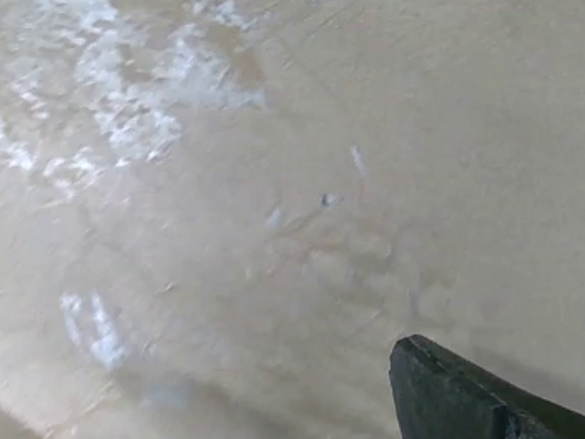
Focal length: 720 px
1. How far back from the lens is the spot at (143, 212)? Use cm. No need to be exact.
19 cm
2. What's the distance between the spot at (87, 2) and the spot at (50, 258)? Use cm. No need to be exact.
7 cm
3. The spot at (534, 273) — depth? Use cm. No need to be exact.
18 cm
